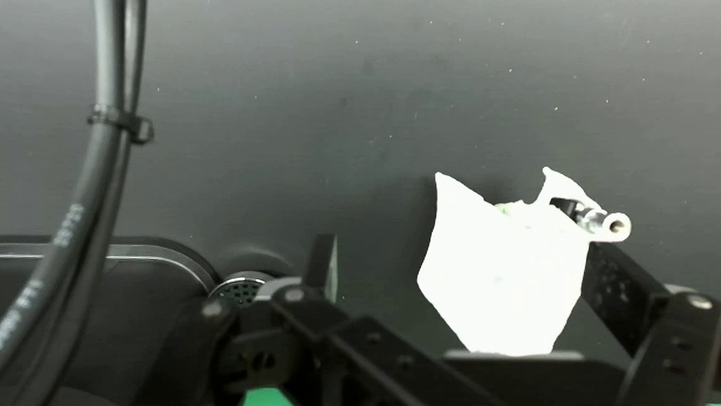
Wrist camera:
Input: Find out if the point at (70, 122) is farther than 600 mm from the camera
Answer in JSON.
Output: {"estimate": false}
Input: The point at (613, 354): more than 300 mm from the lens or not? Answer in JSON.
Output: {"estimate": true}
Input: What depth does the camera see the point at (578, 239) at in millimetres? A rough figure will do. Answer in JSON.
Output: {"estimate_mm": 283}
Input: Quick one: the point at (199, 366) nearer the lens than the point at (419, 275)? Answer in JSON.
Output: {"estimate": true}
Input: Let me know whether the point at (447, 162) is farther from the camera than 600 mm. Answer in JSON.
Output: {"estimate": false}
